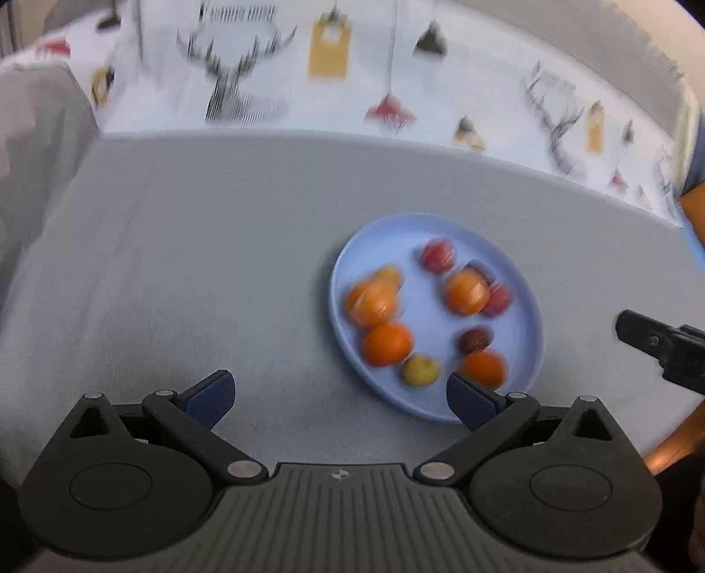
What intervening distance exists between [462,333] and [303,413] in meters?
0.149

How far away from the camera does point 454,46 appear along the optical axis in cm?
41.7

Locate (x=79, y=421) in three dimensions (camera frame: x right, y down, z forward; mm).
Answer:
(-75, 36, 66)

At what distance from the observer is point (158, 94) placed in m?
0.387

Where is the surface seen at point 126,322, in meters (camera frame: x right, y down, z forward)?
(-0.173, 0.022, 0.220)

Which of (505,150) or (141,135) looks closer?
(141,135)

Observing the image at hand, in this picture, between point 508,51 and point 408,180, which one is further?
point 508,51

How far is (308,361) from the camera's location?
237mm

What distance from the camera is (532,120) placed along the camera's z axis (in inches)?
19.25

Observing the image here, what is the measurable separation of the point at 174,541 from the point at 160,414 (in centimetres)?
4.7

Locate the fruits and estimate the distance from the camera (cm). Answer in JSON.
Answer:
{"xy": [384, 304], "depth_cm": 23.4}

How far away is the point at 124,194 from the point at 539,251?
49.7cm

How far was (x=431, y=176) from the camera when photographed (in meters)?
0.395

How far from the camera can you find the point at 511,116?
1.582 feet

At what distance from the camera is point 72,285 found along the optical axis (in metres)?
0.226

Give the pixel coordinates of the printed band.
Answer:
[353,79]

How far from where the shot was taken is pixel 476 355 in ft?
0.764

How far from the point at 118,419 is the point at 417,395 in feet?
0.658

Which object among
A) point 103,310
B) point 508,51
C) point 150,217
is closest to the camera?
point 103,310
